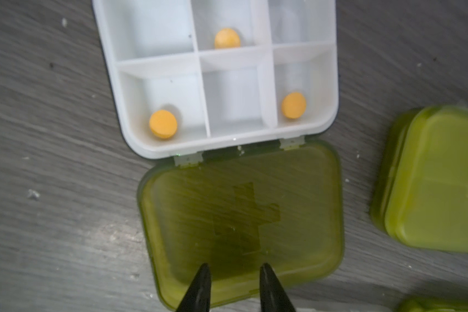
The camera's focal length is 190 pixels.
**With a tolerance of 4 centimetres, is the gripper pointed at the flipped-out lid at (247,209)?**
yes

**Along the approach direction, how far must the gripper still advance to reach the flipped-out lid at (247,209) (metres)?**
Approximately 0.016 metres.

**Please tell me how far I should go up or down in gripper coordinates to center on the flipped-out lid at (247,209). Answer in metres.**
Up: 0.024 metres.

